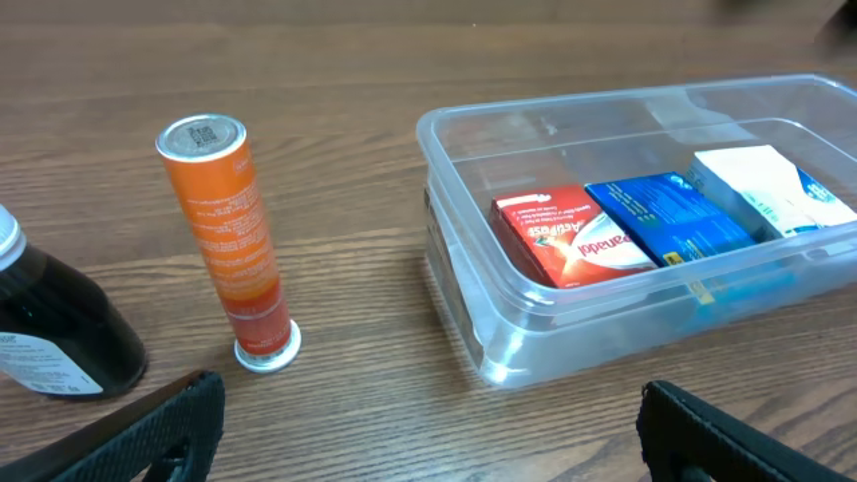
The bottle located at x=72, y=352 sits 171 millimetres from the gripper's fingertips.
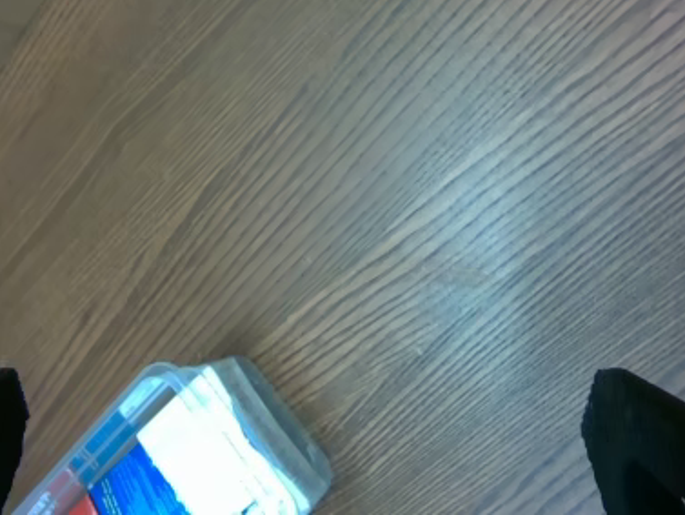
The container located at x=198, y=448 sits 339 millimetres from the gripper's fingertips.
